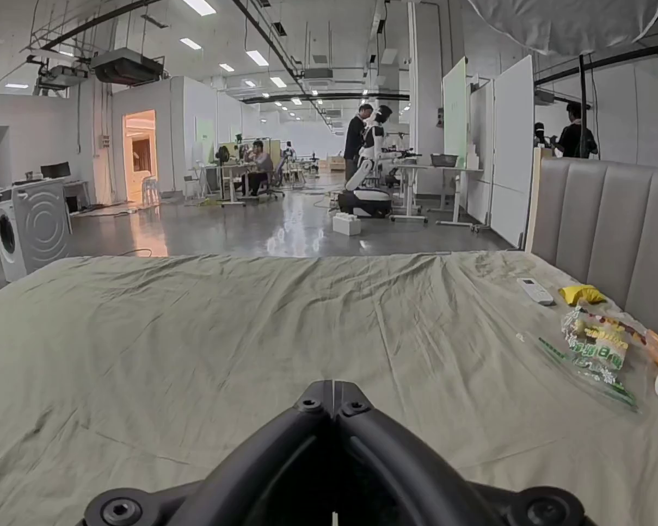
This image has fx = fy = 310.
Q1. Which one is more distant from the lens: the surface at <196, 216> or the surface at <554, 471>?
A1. The surface at <196, 216>.

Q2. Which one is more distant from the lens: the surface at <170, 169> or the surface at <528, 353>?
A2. The surface at <170, 169>.

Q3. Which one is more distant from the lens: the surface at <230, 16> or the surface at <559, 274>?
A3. The surface at <230, 16>.

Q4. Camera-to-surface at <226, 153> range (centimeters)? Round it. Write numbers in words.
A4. Five hundred eighty-seven centimetres.

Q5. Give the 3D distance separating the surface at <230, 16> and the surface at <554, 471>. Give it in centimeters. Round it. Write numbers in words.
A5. Seven hundred ninety-four centimetres.

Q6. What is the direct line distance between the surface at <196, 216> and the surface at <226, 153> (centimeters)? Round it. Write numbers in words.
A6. One hundred eighty-seven centimetres.

